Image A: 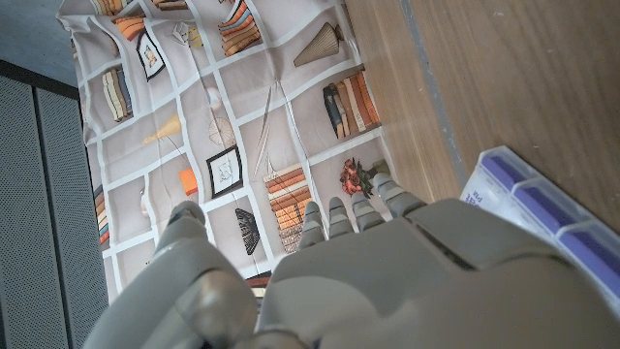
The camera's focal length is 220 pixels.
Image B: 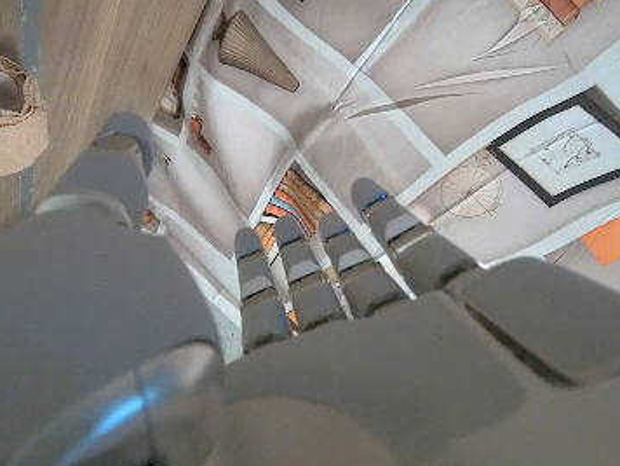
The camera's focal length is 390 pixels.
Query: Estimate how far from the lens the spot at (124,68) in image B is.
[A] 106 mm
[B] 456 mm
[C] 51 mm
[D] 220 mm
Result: [B] 456 mm
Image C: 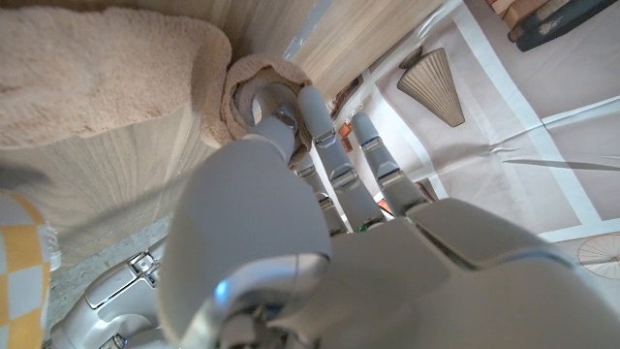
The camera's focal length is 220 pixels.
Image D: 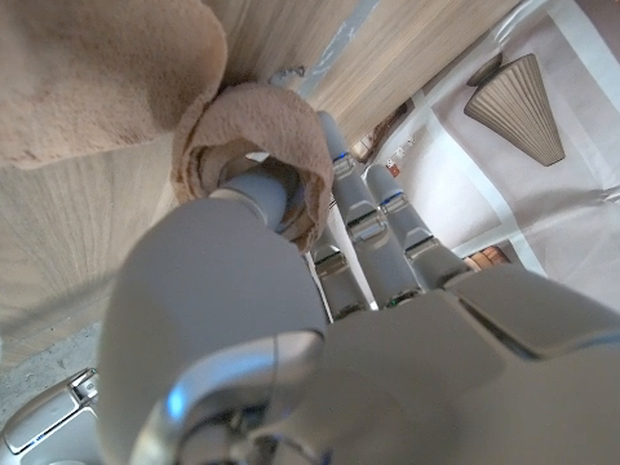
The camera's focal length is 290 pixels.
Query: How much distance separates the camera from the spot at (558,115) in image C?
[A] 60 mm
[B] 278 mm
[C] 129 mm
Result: [B] 278 mm
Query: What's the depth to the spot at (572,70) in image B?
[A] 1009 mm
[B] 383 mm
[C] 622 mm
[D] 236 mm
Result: [B] 383 mm
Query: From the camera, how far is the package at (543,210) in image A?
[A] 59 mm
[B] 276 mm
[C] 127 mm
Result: [C] 127 mm
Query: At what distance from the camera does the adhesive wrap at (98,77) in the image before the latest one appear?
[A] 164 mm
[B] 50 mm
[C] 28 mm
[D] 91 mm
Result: [D] 91 mm
